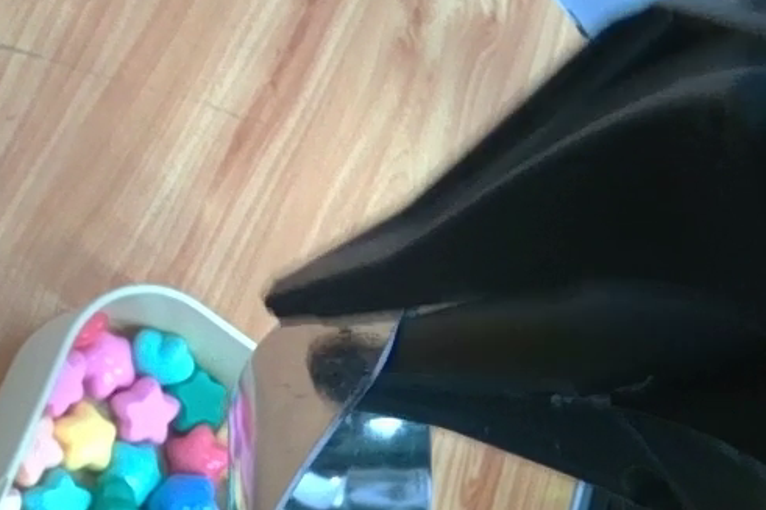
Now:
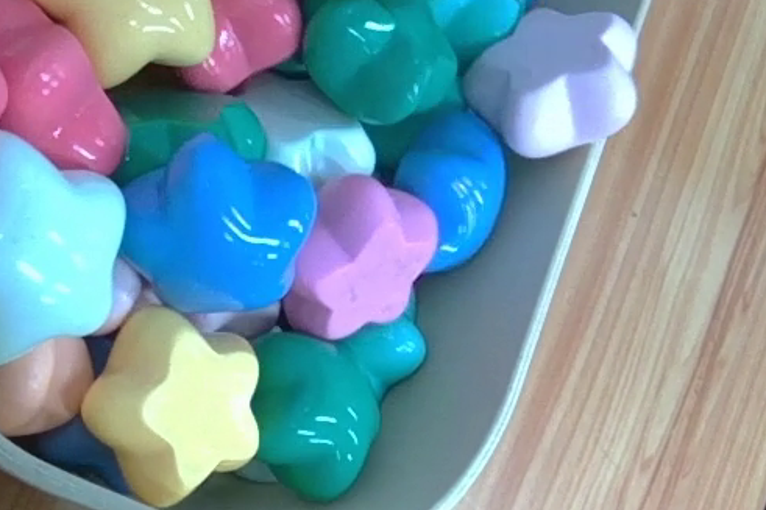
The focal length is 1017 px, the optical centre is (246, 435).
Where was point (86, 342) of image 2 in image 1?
out of view
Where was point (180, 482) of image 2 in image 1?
out of view
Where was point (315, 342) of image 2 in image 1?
out of view
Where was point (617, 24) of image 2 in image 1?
out of view
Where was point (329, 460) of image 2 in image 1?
out of view
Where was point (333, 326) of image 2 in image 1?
out of view
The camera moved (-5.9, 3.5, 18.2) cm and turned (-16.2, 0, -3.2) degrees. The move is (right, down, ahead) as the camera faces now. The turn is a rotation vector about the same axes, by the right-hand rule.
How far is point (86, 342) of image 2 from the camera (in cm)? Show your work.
In image 1: out of view, so can't triangulate
Depth ≈ 12.3 cm
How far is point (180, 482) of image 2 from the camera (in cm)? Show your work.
In image 1: out of view, so can't triangulate
Depth ≈ 12.2 cm
